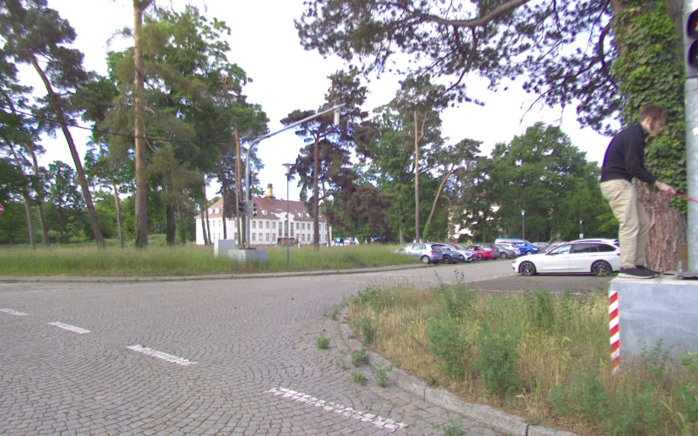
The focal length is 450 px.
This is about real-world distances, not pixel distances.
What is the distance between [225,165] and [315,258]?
41.4 meters

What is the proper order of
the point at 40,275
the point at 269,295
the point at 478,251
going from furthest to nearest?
the point at 478,251, the point at 40,275, the point at 269,295

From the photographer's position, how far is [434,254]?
103ft

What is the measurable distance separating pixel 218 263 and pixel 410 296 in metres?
14.4

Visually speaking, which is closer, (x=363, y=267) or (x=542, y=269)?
(x=542, y=269)

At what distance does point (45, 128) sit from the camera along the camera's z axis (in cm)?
2853

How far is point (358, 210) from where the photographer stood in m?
33.4

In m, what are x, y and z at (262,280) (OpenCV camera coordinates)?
(-3.69, 2.59, 19.05)

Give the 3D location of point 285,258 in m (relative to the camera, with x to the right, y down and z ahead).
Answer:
(-3.30, 2.07, 23.14)

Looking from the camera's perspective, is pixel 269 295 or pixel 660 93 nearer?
pixel 660 93

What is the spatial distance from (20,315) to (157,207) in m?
22.8

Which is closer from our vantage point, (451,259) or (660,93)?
(660,93)

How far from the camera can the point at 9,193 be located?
2348 cm

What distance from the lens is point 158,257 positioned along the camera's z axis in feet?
67.5

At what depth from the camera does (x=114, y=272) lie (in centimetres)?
1961

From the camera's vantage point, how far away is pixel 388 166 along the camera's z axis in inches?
3134

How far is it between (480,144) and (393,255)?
180 ft

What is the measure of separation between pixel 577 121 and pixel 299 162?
1060 inches

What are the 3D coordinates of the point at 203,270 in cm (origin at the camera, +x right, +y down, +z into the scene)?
(-684, 242, 2079)

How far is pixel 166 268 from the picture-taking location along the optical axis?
20.4m

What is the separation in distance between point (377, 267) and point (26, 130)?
22.0 m

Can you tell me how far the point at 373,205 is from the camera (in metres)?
35.9

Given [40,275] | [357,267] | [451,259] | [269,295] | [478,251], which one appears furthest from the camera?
[478,251]
